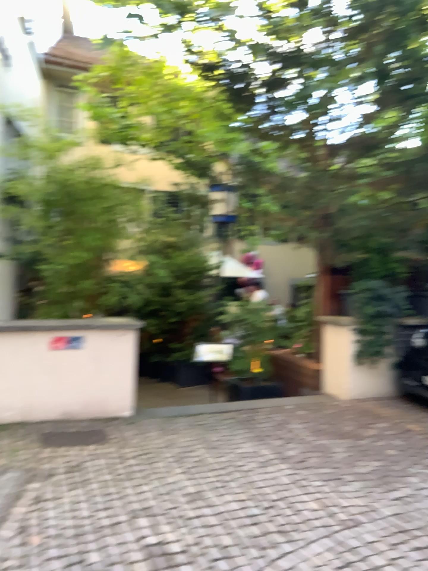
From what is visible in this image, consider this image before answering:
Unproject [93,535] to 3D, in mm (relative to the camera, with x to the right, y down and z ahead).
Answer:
(-632, 1355, 2543)

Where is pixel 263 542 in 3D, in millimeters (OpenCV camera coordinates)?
(273, 1435, 2625)

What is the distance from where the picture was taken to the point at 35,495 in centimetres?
292

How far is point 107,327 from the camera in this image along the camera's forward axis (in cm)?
457

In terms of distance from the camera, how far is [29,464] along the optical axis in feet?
11.0

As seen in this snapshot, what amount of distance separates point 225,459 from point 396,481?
4.14 feet

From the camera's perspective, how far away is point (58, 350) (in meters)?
4.37

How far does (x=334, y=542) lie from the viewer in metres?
2.66

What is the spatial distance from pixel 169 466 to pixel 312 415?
1.94 meters

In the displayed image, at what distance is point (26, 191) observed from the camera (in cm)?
470

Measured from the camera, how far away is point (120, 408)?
4590 mm

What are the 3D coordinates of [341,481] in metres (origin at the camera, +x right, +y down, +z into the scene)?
(0.92, 1.45, 3.44)

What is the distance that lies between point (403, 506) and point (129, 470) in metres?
1.85

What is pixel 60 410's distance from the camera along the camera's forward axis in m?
4.41

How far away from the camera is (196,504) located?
2.96m
